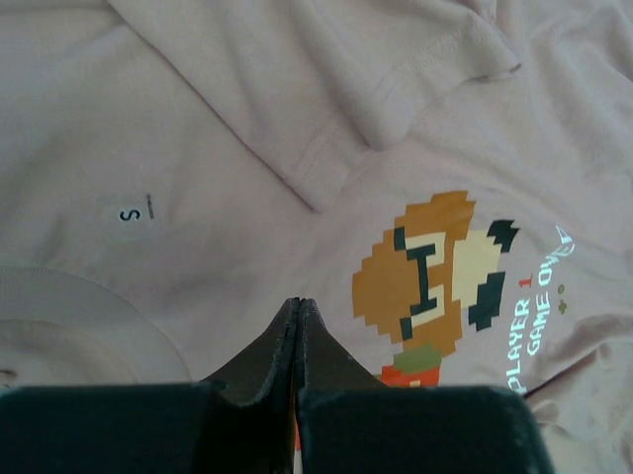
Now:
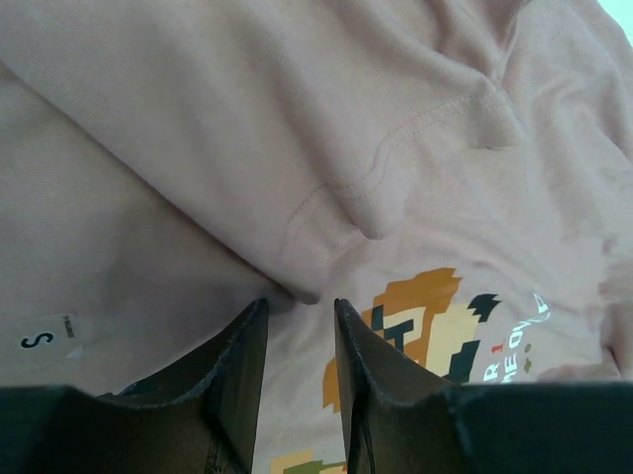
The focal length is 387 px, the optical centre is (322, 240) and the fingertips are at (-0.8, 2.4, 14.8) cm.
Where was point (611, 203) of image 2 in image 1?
[632, 137]
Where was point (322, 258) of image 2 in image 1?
[340, 175]
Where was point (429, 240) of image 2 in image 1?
[440, 164]
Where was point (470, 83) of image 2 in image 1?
[459, 18]
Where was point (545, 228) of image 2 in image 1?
[560, 161]
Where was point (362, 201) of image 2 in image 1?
[370, 123]
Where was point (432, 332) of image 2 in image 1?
[455, 258]
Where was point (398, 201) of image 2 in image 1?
[403, 125]
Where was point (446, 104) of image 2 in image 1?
[441, 39]
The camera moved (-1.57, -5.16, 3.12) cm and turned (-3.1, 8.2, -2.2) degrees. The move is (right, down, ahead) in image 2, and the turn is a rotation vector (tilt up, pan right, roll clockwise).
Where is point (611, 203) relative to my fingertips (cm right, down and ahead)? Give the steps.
Same point in image 1: (632, 137)
Lens distortion: small
Corrected for the turn = (632, 137) rotated by (3.1, -8.2, 2.2) degrees = (557, 135)
Shift in y = 135 - 203 = -68 px
Pixels from centre = 135 - 240 = -105 px
Depth = (focal length * move down - pixels from centre * move ahead) / shift = (387 * (-5.16) - (-105) * 3.12) / (-68) = (-1996.92 - (-327.6)) / (-68) = -1669.32 / (-68) = 24.5 cm
Right of the camera: about 18.6 cm
Down from the camera: about -2.3 cm
From the fingertips = (right, down, depth) - fingertips = (18.6, -2.3, 24.5) - (-0.8, 2.4, 14.8) = (19.4, -4.7, 9.7) cm
Is that point where the fingertips would close? no
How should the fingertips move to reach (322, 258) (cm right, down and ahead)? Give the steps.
Same point in image 1: (340, 175)
Lens distortion: small
Corrected for the turn = (340, 175) rotated by (3.1, -8.2, 2.2) degrees = (287, 153)
Shift in y = 153 - 258 = -105 px
Pixels from centre = 153 - 240 = -87 px
Depth = (focal length * move down - pixels from centre * move ahead) / shift = (387 * (-5.16) - (-87) * 3.12) / (-105) = (-1996.92 - (-271.44)) / (-105) = -1725.48 / (-105) = 16.4 cm
Right of the camera = (x - centre x) * depth / focal length = (322 - 322) * 16.4 / 387 = 0.0 cm
Down from the camera = (y - centre y) * depth / focal length = (258 - 240) * 16.4 / 387 = 0.8 cm
From the fingertips = (right, down, depth) - fingertips = (0.0, 0.8, 16.4) - (-0.8, 2.4, 14.8) = (0.8, -1.6, 1.6) cm
Is that point where the fingertips would close? no
